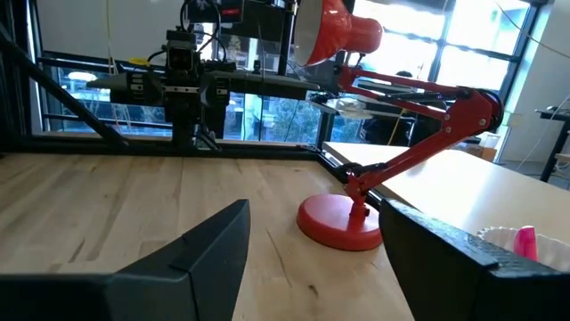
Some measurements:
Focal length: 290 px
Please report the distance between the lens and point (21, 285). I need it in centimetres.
3
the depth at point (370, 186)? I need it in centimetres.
43
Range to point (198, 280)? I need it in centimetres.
6
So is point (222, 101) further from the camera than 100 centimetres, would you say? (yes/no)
No
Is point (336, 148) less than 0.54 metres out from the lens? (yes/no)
No
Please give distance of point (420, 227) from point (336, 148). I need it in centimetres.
103
